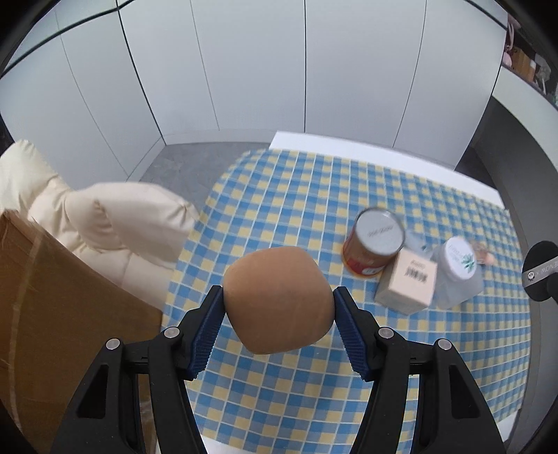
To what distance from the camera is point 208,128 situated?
3.456 feet

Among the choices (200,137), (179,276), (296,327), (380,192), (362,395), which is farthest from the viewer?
(200,137)

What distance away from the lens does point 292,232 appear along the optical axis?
0.261 metres

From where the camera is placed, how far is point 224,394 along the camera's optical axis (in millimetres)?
168

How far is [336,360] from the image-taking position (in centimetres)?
18.3

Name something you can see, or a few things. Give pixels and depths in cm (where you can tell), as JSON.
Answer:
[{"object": "blue-and-yellow checked tablecloth", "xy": [300, 196], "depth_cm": 28.9}, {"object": "white-lidded clear jar", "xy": [459, 271]}, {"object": "smooth brown egg-shaped sponge", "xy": [278, 305], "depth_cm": 10.3}, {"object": "silver-lidded orange tin can", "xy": [374, 242], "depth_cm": 18.3}, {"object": "pale pink cardboard box", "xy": [408, 284], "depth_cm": 17.3}]

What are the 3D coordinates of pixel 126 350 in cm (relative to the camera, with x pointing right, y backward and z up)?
(-6.1, -6.1, -4.5)

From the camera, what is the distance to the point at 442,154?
0.829 m

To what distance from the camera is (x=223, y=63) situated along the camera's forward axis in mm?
706

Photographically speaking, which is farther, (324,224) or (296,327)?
(324,224)

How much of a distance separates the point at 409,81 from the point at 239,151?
90.9 cm

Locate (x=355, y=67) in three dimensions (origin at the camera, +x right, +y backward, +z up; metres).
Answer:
(0.315, -0.627, 0.688)

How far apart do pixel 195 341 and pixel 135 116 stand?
1.267 meters

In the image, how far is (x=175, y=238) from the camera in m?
0.236

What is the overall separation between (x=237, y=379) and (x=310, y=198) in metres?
0.237

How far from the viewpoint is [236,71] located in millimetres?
741

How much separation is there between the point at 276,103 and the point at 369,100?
429 mm

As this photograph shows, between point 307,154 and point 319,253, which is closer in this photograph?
point 319,253
